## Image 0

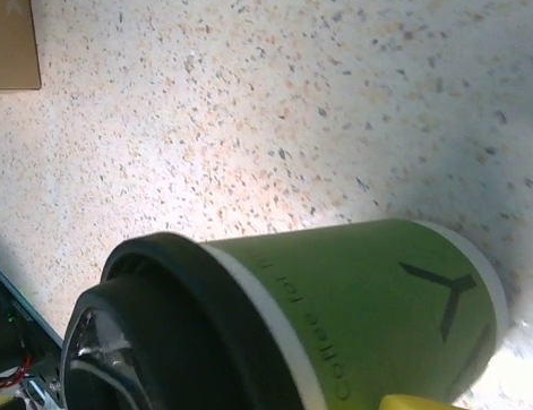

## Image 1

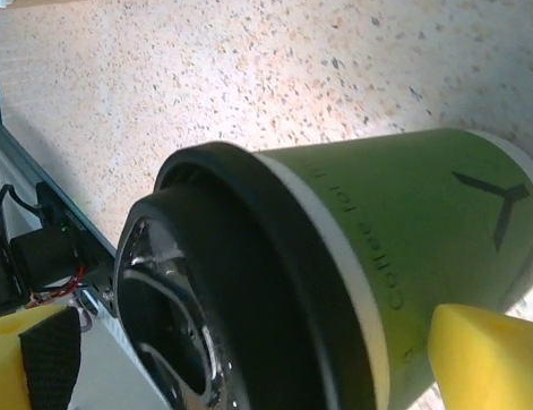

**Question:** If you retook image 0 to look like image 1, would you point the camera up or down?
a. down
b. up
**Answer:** a

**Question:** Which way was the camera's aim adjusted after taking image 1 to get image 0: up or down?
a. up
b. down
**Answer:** a

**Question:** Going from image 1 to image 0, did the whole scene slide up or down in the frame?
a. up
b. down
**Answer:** b

